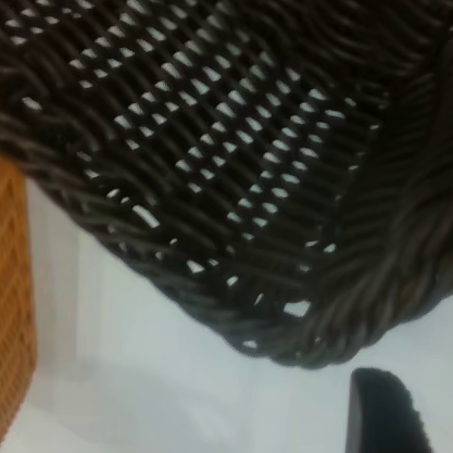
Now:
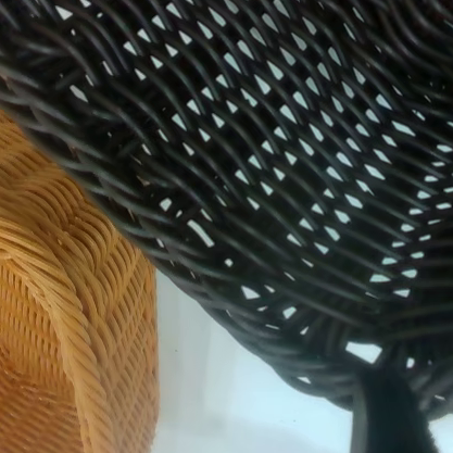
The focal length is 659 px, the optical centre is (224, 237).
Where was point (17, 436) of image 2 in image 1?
out of view
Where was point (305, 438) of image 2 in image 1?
[163, 379]
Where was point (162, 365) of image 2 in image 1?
[38, 310]
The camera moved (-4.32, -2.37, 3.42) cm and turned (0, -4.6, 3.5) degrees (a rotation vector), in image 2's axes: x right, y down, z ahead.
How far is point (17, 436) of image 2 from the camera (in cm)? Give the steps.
Same point in image 1: out of view, so can't triangulate
Depth by eye ≈ 44.9 cm
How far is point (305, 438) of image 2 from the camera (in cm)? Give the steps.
Same point in image 1: (163, 379)
Lens distortion: small
Without the rotation = (163, 379) rotated by (0, 4.6, -3.5) degrees = (225, 380)
Disparity in x = 225 − 305 = -80 px
Pixels from centre = 225 − 224 = 1 px
Depth = (focal length × move right − pixels from centre × move ahead) ÷ disparity = (659 × (-4.32) − 1 × 3.42) ÷ (-80) = (-2846.88 − 3.42) ÷ (-80) = -2850.3 ÷ (-80) = 35.6 cm
